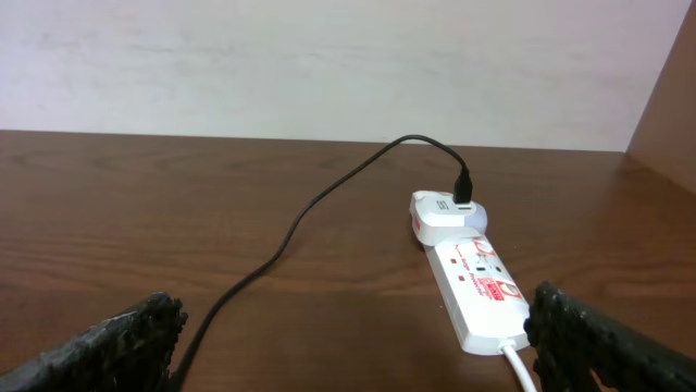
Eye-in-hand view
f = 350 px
Edge to edge, the white adapter spans 0.065 m.
Along its longest axis, the white adapter measures 0.153 m.
The white adapter is at a depth of 0.290 m.
